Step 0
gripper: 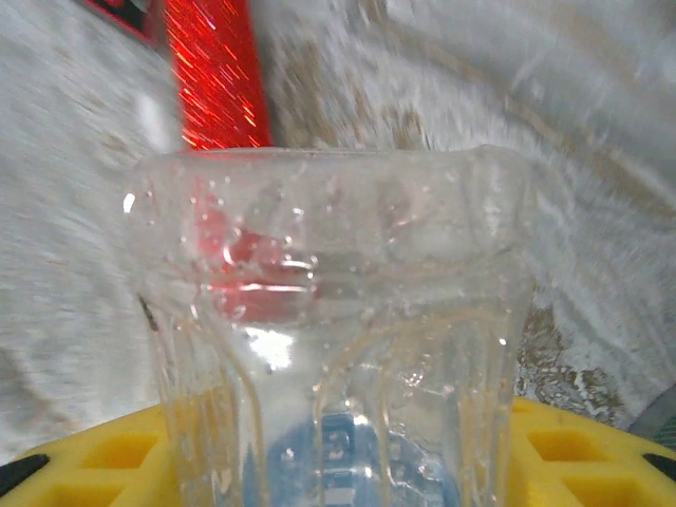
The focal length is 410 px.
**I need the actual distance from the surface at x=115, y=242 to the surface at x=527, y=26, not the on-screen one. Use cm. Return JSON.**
{"value_cm": 24.6}

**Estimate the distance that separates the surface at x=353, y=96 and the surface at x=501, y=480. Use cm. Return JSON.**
{"value_cm": 19.2}

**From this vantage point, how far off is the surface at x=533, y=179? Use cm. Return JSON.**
{"value_cm": 21.1}

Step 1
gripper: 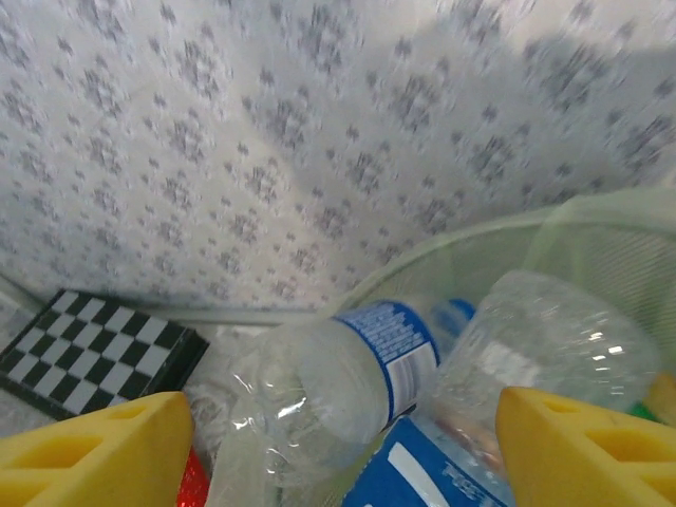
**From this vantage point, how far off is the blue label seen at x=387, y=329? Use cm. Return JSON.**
{"value_cm": 19.1}

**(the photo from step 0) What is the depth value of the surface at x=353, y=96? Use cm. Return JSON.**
{"value_cm": 21.7}

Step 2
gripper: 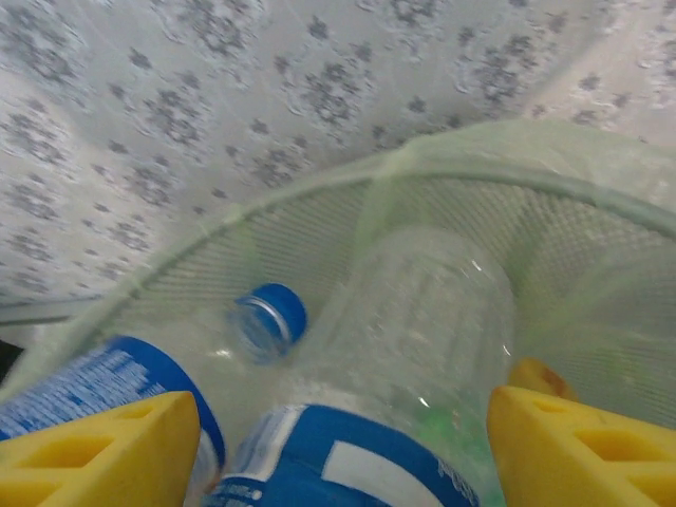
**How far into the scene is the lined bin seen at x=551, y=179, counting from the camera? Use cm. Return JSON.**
{"value_cm": 14.7}

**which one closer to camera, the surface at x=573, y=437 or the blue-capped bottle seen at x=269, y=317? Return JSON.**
{"value": "surface at x=573, y=437"}

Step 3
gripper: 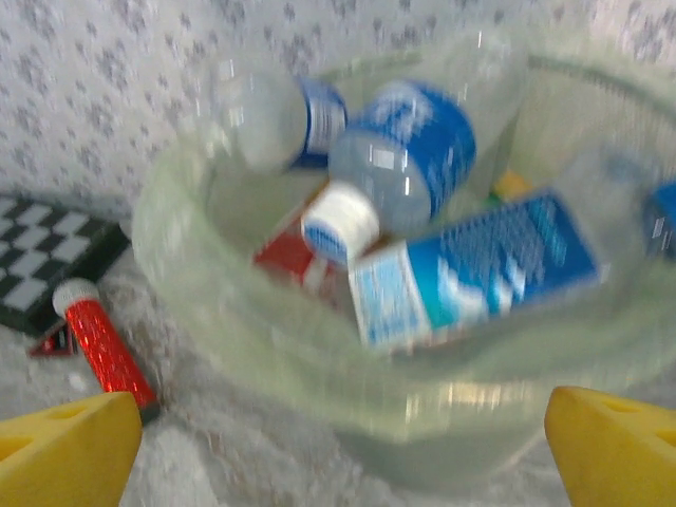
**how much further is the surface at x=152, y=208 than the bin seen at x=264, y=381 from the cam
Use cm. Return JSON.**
{"value_cm": 3.4}

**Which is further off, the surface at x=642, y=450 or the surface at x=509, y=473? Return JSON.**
{"value": "surface at x=509, y=473"}

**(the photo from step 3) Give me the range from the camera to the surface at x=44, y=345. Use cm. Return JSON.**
{"value_cm": 50.7}

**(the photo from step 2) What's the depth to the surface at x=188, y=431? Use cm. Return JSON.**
{"value_cm": 8.9}

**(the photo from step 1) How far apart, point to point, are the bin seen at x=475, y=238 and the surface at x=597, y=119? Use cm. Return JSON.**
{"value_cm": 16.5}

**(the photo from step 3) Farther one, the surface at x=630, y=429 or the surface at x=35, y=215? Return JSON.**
{"value": "surface at x=35, y=215"}

